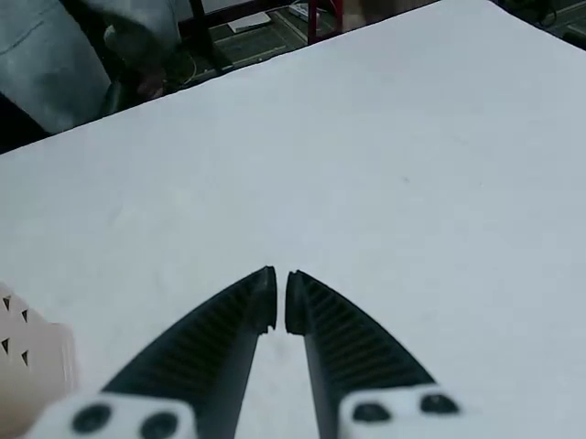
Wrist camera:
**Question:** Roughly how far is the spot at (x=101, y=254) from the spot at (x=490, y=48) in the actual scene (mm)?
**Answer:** 430

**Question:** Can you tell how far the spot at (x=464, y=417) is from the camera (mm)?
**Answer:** 75

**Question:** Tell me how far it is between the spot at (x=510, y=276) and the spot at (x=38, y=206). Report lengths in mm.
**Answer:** 377

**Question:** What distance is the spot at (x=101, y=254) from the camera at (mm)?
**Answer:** 317

